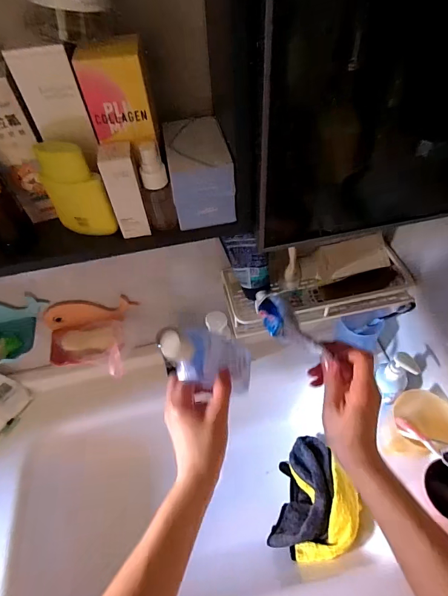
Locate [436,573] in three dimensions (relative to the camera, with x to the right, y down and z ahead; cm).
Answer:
(19.4, 25.1, 32.7)

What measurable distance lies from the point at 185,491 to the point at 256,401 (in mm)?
414

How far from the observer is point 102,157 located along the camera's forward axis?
0.315 meters

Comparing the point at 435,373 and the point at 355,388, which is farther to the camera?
the point at 435,373

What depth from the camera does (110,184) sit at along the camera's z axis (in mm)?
329

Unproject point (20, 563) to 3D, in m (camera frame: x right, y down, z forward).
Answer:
(-0.329, 0.431, 0.583)

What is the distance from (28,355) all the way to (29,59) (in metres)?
0.583

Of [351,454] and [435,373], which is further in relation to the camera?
[435,373]

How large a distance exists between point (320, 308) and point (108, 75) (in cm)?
44.1

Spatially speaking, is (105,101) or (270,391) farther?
(270,391)

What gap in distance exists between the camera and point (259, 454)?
750mm

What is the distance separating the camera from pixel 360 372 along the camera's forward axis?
399 millimetres

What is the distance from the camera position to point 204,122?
1.262 feet

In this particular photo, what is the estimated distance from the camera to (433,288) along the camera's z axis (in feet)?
1.747

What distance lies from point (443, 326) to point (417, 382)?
0.451 feet

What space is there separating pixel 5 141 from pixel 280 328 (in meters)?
0.378

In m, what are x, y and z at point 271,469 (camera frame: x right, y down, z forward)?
(0.097, 0.351, 0.736)

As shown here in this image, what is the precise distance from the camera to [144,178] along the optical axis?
0.341 m

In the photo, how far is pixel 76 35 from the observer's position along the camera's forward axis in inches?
11.25

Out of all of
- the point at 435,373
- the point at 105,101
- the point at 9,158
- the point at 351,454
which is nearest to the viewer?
the point at 105,101

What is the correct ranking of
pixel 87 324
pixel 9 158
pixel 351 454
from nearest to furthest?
pixel 9 158 → pixel 351 454 → pixel 87 324

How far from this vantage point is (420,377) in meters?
0.613

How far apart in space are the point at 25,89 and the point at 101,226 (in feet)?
0.423
